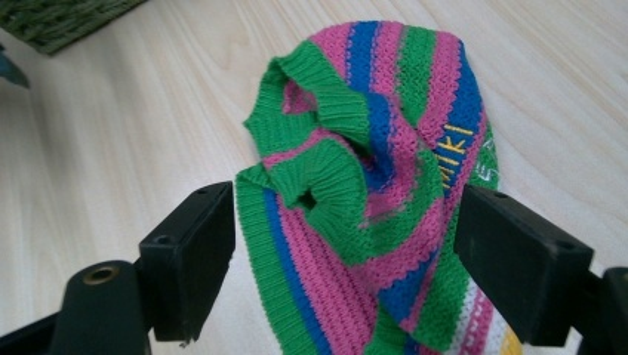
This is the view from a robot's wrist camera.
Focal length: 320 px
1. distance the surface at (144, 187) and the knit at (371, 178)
It comes to 15.4 centimeters.
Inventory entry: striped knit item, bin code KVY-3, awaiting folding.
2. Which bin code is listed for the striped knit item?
KVY-3
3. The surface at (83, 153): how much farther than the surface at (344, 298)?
Around 7.1 centimeters, I think.
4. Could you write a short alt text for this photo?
A rumpled, colourful striped knit lies on a pale wooden surface between two black gripper fingers.
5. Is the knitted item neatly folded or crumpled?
Crumpled
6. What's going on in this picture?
A gripper with dark fingers is positioned over a bunched-up knitted item with green, pink and blue stripes on a light wood-grain surface.
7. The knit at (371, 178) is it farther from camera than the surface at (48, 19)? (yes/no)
no
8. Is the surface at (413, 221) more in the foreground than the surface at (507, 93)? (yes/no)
yes
